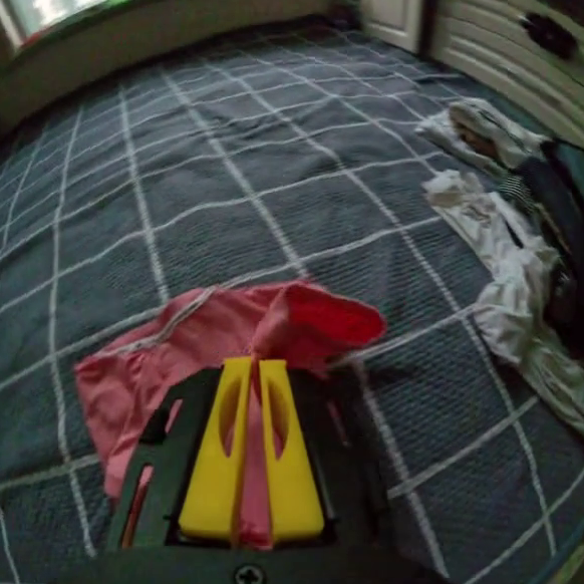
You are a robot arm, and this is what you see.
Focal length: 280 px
(1) Find the distance between the spot at pixel (207,189) and the camera. [cm] Number only.
Solution: 46.2
(2) Find the distance between the spot at pixel (144,264) and the camera. [cm] Number only.
Solution: 37.4
(3) Find the distance between the spot at pixel (61,405) and the camera. [cm] Number only.
Solution: 25.6
(4) Find the distance between the spot at pixel (23,352) and the camera. [cm] Number only.
Solution: 29.0
(5) Find the distance between the spot at pixel (228,223) and the camera. [cm] Number only.
Solution: 41.6
(6) Find the distance between the spot at pixel (445,434) and the camera. [cm] Number only.
Solution: 26.8
(7) What's the depth of the spot at pixel (98,460) in this frame, in cm? Number only.
Solution: 22.7
(8) how far is the spot at pixel (144,264) from the spot at pixel (207,189) in real life
[cm] Number only.
Solution: 17.3
